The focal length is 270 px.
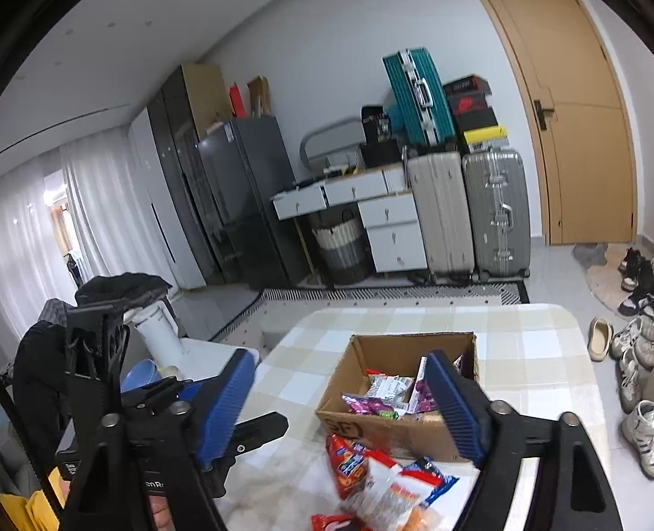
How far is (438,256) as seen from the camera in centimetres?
178.1

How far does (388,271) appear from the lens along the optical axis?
2.232 metres

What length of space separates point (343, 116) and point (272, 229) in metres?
1.247

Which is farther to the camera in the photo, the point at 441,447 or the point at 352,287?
the point at 352,287

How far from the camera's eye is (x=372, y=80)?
1.945 meters

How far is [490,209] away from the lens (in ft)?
4.680

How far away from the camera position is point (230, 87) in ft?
7.572

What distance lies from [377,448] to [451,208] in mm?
1599

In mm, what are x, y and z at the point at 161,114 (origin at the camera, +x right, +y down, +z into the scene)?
(-2028, -1874, 2434)

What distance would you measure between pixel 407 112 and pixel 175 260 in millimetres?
3393

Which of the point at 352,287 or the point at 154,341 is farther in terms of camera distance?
the point at 352,287

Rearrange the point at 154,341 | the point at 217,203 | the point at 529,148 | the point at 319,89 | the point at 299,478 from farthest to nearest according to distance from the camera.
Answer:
the point at 217,203
the point at 319,89
the point at 529,148
the point at 154,341
the point at 299,478

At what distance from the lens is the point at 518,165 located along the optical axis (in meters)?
1.221

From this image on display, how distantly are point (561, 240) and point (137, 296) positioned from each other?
3489mm

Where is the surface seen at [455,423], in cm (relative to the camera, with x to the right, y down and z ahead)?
(4.8, 5.9, 8.0)

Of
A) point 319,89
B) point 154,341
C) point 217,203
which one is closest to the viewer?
point 154,341

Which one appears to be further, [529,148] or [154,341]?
[529,148]

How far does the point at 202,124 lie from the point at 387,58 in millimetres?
1944

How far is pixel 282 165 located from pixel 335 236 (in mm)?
1041

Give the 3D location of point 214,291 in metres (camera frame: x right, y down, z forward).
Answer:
(-1.458, 0.311, 3.251)

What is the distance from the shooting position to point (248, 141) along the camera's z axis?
2.193 metres

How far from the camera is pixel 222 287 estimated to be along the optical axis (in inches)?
126.28

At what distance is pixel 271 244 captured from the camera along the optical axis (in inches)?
95.97
